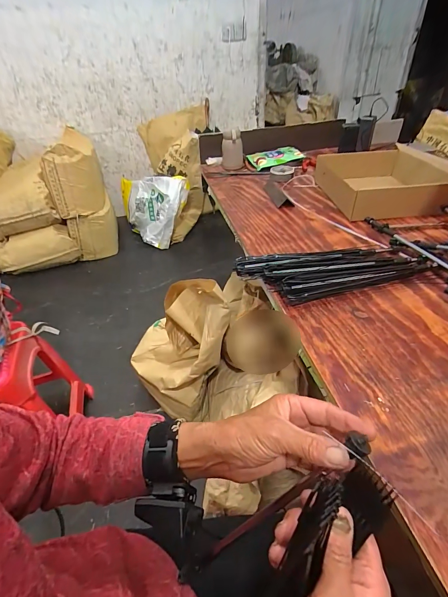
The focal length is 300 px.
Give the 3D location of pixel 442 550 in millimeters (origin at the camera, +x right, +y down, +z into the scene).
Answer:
(194, 224, 262)

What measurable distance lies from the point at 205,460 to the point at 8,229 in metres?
2.586

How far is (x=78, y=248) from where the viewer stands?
2322 millimetres

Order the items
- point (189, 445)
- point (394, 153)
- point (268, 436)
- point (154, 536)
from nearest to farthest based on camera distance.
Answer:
point (268, 436), point (189, 445), point (154, 536), point (394, 153)

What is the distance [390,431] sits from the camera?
1.135ft

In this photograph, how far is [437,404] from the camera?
1.217ft

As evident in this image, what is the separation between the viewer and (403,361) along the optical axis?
0.424 m

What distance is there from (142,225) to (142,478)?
101.84 inches

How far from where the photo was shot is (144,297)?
6.454ft

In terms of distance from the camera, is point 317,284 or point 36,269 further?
point 36,269

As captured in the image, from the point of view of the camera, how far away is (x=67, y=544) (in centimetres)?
39.9

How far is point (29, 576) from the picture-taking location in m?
0.224

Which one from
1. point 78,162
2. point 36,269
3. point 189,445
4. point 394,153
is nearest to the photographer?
point 189,445

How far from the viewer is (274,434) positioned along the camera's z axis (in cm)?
25.4

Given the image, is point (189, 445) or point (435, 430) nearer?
point (189, 445)

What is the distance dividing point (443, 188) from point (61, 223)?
2.370m

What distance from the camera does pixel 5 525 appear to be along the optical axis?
0.212m

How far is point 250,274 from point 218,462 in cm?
38.5

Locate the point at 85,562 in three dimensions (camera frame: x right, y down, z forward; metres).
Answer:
(-0.176, 0.337, 0.376)

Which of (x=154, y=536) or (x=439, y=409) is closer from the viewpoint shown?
(x=439, y=409)

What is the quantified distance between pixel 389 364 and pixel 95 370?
4.819 ft

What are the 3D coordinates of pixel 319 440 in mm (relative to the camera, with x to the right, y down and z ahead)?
(82, 122, 255)

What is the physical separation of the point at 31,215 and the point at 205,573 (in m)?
2.488
